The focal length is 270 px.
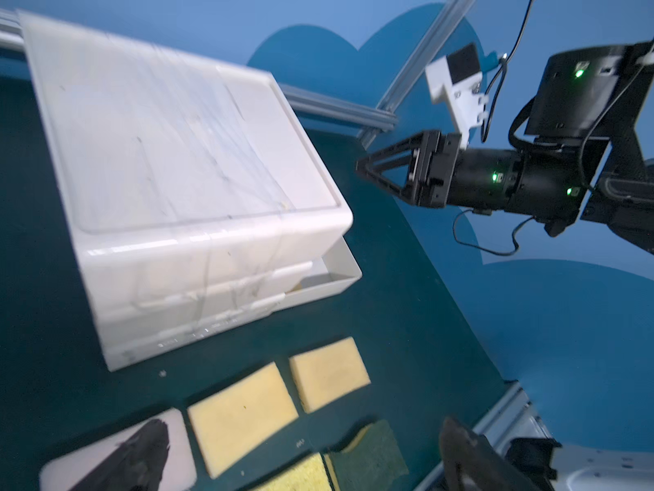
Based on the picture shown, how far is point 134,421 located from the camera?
0.255 meters

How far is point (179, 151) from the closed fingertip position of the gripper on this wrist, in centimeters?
17.4

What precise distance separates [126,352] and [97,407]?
70 millimetres

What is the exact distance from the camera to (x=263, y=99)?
0.881ft

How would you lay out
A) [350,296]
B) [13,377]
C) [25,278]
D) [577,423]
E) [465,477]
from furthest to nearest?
[577,423], [350,296], [25,278], [13,377], [465,477]

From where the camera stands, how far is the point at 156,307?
193mm

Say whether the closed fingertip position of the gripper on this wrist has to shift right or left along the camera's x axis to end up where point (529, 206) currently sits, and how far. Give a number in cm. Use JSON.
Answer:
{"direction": "right", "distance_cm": 19.5}

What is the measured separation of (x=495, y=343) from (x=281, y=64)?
73.6 cm

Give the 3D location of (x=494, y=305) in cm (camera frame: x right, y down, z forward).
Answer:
(37.0, 12.9, 64.3)

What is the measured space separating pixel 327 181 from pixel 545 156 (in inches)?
7.84

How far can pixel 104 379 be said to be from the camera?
0.259 meters

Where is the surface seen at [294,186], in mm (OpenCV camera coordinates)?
(-28, -44, 227)

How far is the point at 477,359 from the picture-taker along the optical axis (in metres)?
0.600

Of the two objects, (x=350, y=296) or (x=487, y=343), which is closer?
(x=350, y=296)

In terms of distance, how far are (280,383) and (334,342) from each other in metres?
0.121

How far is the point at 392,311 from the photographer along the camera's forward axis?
534 millimetres

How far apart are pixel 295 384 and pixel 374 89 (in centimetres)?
70.5

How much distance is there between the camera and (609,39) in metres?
0.508

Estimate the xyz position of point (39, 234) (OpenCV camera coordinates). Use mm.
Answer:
(-338, -13, 293)

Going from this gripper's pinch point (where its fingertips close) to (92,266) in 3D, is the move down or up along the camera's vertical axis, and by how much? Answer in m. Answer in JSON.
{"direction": "up", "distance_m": 0.048}

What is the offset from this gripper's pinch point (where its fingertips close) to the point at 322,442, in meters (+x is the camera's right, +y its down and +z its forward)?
(0.002, 0.186, 0.256)

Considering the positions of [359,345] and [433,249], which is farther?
[433,249]

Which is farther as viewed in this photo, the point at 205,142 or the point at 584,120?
the point at 584,120

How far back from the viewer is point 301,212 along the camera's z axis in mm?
215

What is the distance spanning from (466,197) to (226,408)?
32.9 cm

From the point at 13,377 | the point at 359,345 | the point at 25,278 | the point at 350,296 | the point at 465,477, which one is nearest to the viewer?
the point at 465,477

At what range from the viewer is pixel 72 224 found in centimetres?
12.1
